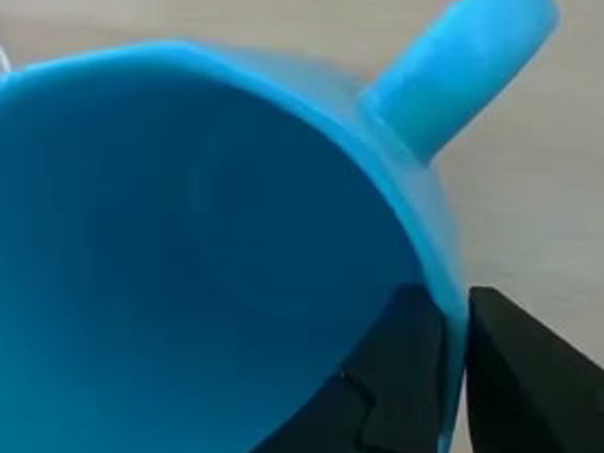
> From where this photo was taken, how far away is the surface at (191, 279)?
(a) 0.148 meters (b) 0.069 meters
a
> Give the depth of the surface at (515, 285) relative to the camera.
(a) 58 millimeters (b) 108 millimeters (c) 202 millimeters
c
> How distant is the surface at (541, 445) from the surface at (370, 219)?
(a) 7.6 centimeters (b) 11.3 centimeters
a
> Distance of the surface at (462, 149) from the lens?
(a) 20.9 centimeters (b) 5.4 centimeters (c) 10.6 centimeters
a
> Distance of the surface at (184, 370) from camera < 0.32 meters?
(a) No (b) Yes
b
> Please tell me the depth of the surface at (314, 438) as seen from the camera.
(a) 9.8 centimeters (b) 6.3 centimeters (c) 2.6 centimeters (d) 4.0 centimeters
b
